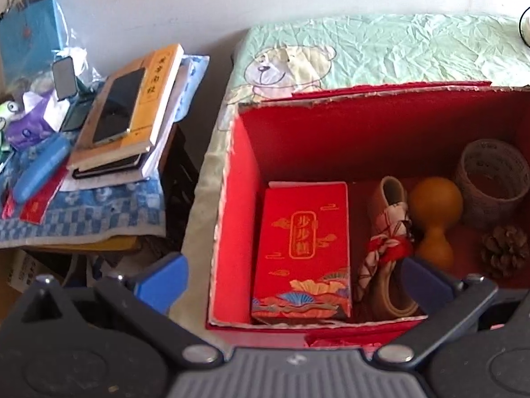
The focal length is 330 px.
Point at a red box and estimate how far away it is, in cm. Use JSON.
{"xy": [409, 133], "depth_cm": 30.7}
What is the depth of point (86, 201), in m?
0.424
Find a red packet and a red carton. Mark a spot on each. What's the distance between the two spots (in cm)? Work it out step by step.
Red packet: at (34, 210), depth ~ 43.0 cm
Red carton: at (302, 279), depth ~ 26.3 cm
Difference across the image ~ 45.2 cm
Depth difference = 43.0 - 26.3 = 16.7 cm
Straight-line distance = sqrt(difference across the image**2 + depth difference**2) = sqrt(45.2**2 + 16.7**2) = 48.2 cm
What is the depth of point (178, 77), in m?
0.566
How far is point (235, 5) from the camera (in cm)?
60.5
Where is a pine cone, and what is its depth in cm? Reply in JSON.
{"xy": [506, 252], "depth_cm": 25.7}
